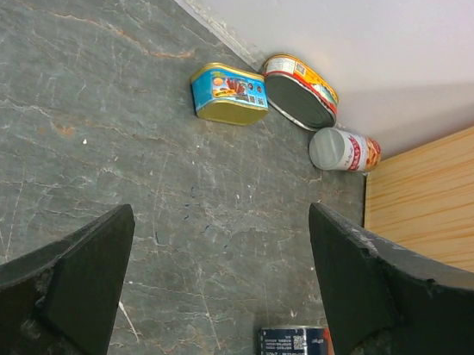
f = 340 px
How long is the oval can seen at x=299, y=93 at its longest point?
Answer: 5.7 inches
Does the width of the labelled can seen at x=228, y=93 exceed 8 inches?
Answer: no
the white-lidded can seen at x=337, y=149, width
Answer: 2.3 inches
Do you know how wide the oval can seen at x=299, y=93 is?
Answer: 3.1 inches
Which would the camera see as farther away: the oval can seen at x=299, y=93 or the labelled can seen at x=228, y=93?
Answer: the oval can
